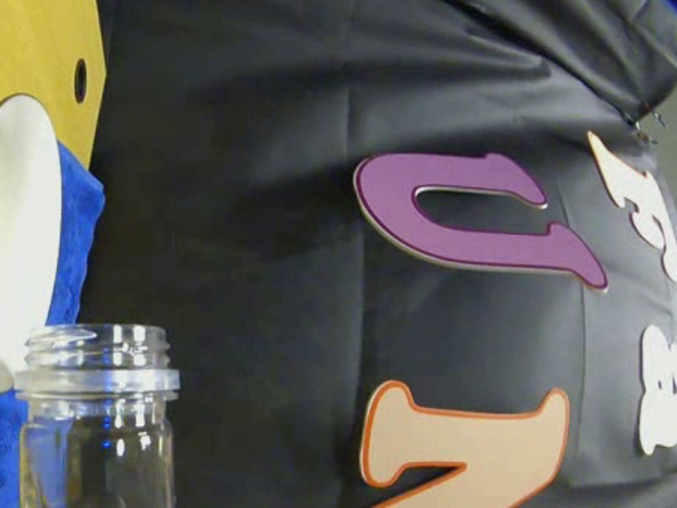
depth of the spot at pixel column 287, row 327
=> 51.7 cm, roughly.
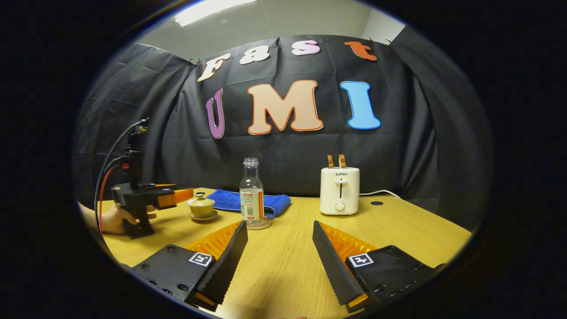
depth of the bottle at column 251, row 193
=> 34.8 cm, roughly.
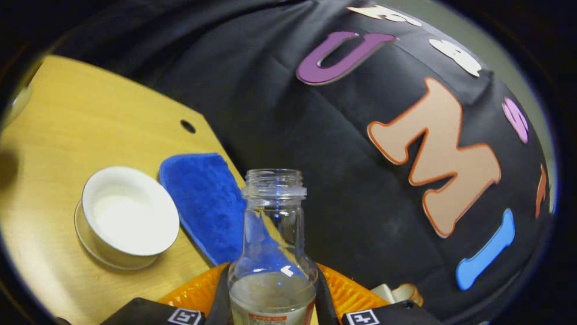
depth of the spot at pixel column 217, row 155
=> 43.4 cm, roughly.
